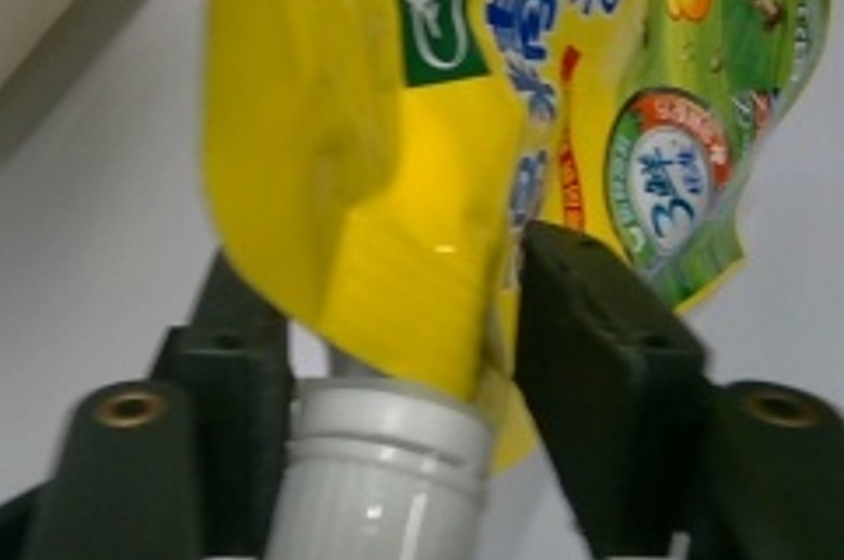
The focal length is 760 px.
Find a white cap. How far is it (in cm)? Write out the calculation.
Position in the image: (379, 512)
Opposite edges: (281, 486), (481, 525)
Size in the image = √((481 - 281)² + (525 - 486)²) = 204 px
True size ≈ 2.0 cm
Depth = focal length · true size / size in the image = 760 · 2.0 / 204 = 7.5 cm
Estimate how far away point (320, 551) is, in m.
0.072
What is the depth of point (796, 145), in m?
0.227
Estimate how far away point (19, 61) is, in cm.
22.9
